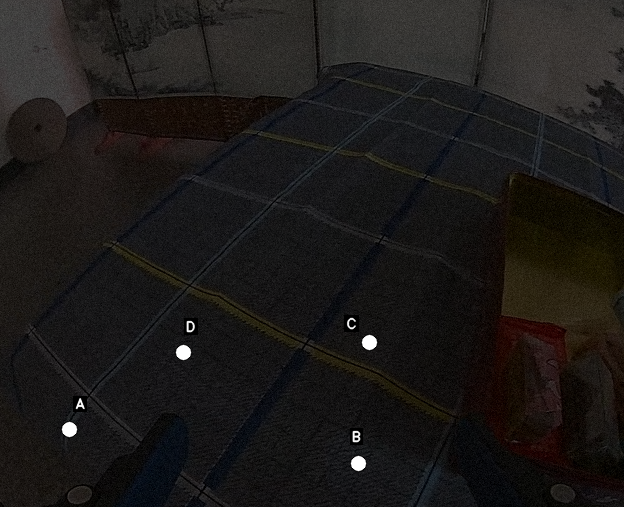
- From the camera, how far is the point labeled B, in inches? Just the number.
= 6.6
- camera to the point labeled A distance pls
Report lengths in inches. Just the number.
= 7.2
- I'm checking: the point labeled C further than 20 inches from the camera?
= No
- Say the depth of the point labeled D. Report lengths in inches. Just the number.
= 8.8
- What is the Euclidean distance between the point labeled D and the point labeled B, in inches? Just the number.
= 5.1
